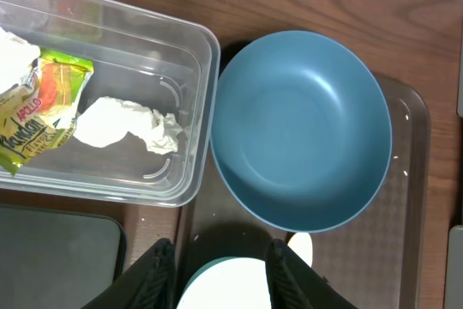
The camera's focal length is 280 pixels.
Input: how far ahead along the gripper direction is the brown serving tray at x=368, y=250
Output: Roughly 184 millimetres
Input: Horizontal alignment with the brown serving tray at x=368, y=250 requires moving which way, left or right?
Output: Right
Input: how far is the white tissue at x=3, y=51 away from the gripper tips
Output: Roughly 264 millimetres
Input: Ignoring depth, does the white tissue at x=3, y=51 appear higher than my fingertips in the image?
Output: Yes
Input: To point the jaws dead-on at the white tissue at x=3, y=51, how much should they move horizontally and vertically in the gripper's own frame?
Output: Left 186 millimetres, up 48 millimetres
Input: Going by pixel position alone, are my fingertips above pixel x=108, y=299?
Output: Yes
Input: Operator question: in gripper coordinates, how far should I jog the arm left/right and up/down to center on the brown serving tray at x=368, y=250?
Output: Right 184 millimetres, down 182 millimetres
